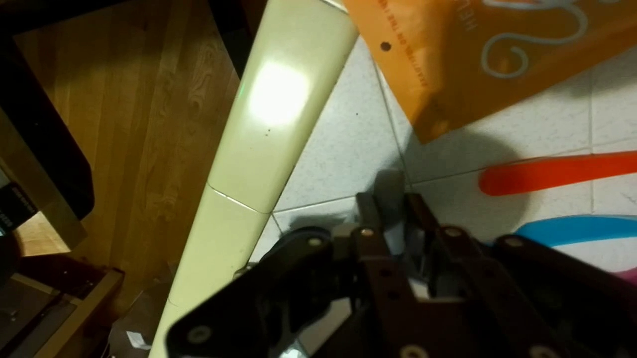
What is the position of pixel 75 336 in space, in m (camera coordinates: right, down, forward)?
(-1.101, 0.701, 1.637)

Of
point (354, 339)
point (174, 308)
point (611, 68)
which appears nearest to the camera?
point (354, 339)

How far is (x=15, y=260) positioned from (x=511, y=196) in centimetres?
51.1

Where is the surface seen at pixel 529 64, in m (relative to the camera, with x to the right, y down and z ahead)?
(0.108, -0.060, 0.191)

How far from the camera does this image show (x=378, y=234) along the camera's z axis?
12.8 cm

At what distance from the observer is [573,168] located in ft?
0.742

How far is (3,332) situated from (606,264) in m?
2.016

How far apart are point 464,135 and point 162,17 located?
3.880ft

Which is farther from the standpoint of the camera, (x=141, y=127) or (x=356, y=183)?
(x=141, y=127)

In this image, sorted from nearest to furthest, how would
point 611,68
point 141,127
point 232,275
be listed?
point 611,68 < point 232,275 < point 141,127

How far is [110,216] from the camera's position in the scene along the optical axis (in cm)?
166.1

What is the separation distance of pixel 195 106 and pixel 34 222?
37.89 inches

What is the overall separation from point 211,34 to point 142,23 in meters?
0.225

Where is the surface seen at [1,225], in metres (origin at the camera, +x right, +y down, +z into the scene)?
(-0.300, 0.043, 0.344)

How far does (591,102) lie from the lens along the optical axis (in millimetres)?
207

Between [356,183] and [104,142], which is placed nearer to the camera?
[356,183]

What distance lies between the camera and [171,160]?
4.714 ft

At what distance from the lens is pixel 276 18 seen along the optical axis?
0.681ft

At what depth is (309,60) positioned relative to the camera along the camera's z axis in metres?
0.217

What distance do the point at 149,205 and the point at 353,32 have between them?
1591mm

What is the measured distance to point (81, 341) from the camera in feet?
5.802

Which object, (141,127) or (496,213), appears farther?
(141,127)

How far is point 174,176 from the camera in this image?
1479mm
